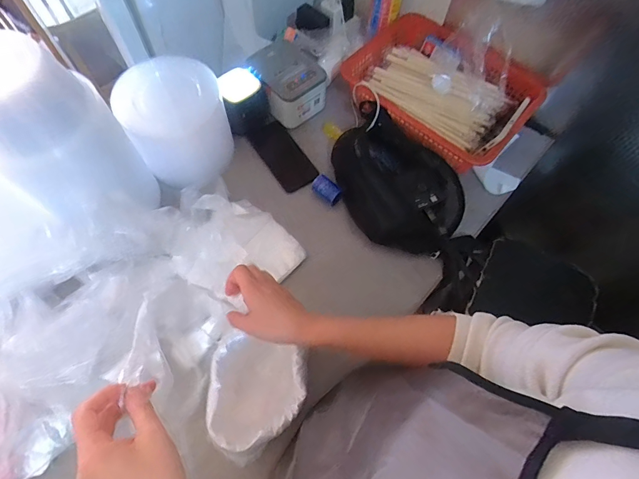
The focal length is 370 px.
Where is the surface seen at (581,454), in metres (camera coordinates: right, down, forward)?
(0.143, 0.117, 0.204)

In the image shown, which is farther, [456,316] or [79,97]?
[79,97]

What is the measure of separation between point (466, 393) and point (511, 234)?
3.385ft

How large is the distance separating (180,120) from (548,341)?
0.592 m

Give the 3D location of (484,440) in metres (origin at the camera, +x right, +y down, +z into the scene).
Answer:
(0.106, 0.130, 0.241)

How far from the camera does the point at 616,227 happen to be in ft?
3.083

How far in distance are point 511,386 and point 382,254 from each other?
1.094 ft

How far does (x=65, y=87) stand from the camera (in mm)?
475

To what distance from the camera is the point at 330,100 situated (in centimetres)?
79.3

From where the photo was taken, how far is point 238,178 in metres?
0.731

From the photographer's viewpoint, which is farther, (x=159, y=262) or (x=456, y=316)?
(x=159, y=262)

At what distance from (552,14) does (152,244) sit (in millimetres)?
794

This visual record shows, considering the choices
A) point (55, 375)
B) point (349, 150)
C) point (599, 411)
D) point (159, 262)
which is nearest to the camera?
point (599, 411)

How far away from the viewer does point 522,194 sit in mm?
1057

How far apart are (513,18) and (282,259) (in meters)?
0.580

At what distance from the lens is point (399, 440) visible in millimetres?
280

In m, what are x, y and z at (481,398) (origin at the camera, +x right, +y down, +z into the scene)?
(0.116, 0.114, 0.270)

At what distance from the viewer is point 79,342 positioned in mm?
477

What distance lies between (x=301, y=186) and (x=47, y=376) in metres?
0.470

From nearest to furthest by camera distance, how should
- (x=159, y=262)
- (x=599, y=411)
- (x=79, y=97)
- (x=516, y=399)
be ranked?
(x=599, y=411)
(x=516, y=399)
(x=79, y=97)
(x=159, y=262)

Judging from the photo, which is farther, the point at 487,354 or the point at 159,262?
the point at 159,262

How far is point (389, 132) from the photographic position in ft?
2.275

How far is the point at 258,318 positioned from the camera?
1.508ft
